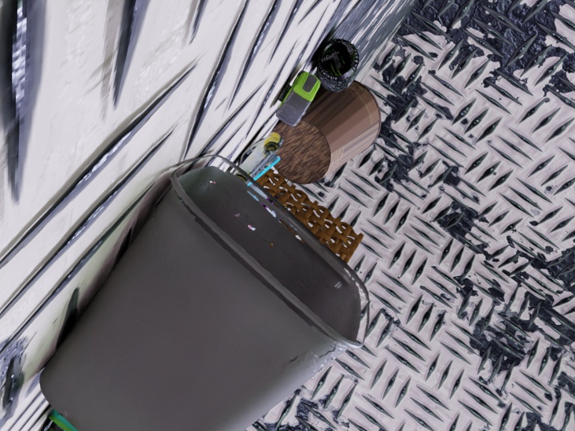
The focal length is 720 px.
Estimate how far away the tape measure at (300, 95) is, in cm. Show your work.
Edge pixels: (312, 74), (284, 123)
Actual span ≈ 6.6 cm
Apparent span = √((312 − 284)² + (123 − 74)²) = 56 px
Distance from the camera = focal length × actual span / apparent span = 720 × 6.6 / 56 = 84.9 cm
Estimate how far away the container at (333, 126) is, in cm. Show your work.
Edge pixels: (276, 168), (376, 100)
Actual span ≈ 18.4 cm
Apparent span = √((376 − 276)² + (168 − 100)²) = 121 px
Distance from the camera = focal length × actual span / apparent span = 720 × 18.4 / 121 = 109.5 cm
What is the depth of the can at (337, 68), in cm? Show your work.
Edge pixels: (337, 38), (337, 91)
Actual span ≈ 7.0 cm
Apparent span = 91 − 38 = 53 px
Distance from the camera = focal length × actual span / apparent span = 720 × 7.0 / 53 = 95.1 cm
